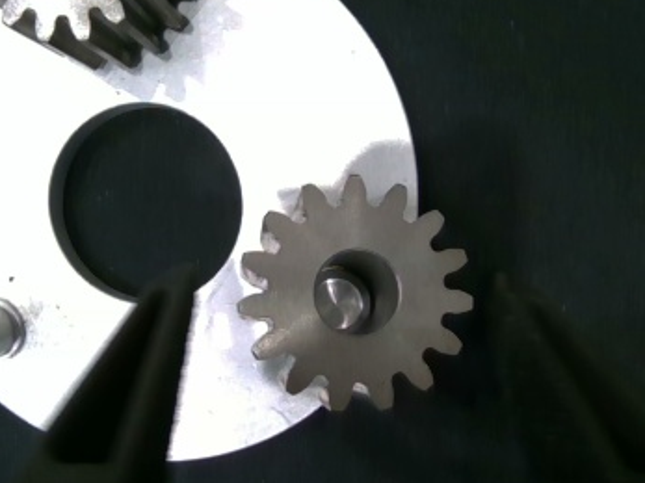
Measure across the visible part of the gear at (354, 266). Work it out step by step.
True size ≈ 4.2 cm
Edges: (351, 179), (359, 389)
Size in pixels = √((359 - 351)² + (389 - 179)²) = 210 px
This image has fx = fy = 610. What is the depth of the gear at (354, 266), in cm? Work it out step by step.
Distance from the camera = focal length × true size / size in pixels = 610 × 4.2 / 210 = 12.2 cm
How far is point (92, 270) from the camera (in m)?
0.164
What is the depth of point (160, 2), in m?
0.129
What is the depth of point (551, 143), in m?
0.149
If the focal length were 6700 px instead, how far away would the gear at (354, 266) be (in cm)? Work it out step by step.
Distance from the camera = focal length × true size / size in pixels = 6700 × 4.2 / 210 = 134.0 cm
